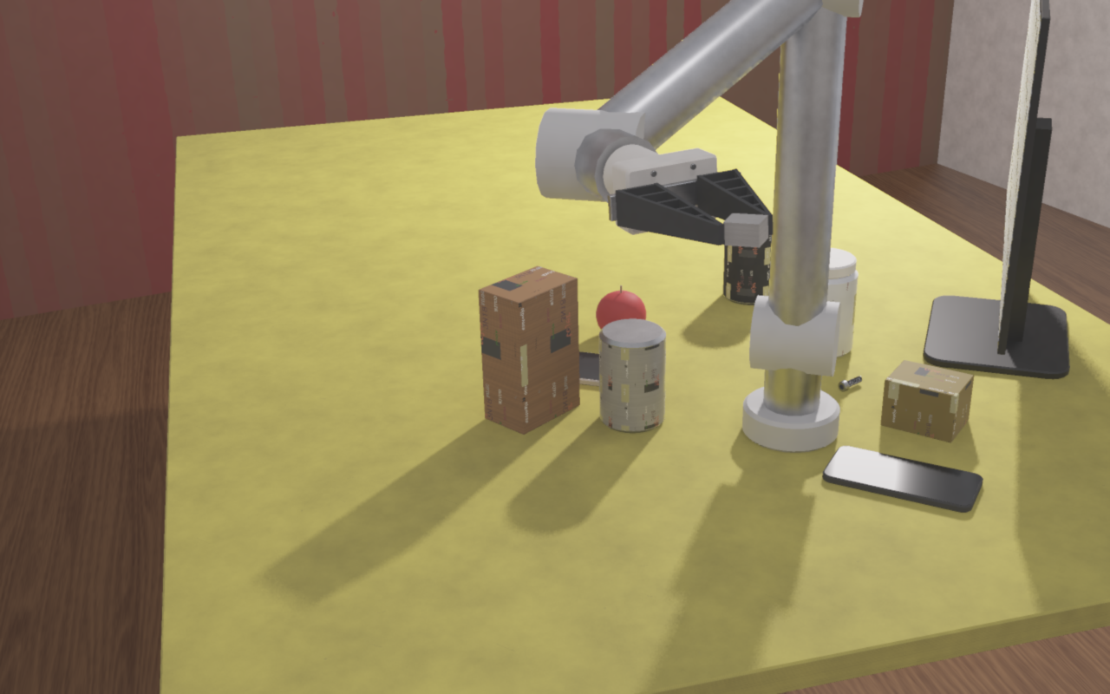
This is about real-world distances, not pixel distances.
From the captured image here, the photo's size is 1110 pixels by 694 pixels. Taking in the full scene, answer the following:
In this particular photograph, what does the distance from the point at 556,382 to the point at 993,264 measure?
2.584 feet

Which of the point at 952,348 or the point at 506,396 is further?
the point at 952,348

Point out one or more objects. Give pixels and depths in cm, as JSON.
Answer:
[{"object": "phone", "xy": [904, 479], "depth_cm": 128.2}, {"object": "box", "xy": [927, 401], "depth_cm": 136.2}]

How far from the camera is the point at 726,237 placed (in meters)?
0.883

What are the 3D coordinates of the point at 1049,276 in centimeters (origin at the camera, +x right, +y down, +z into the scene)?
(167.0, -23.9, 425.7)

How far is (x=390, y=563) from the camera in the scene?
46.52 inches

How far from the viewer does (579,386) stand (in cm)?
145.8

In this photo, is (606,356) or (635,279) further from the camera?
(635,279)

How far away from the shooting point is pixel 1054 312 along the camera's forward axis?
165.6cm

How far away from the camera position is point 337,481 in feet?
4.341

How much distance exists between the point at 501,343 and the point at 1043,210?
13.275ft

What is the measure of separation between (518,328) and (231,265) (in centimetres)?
73.8

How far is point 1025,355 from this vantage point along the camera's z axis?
1540 millimetres

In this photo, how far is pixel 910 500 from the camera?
1257mm

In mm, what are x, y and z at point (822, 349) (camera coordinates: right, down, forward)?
(277, 2, 1306)

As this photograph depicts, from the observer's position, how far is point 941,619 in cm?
108.3

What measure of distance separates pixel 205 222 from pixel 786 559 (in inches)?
51.31

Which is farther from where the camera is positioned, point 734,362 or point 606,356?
point 734,362
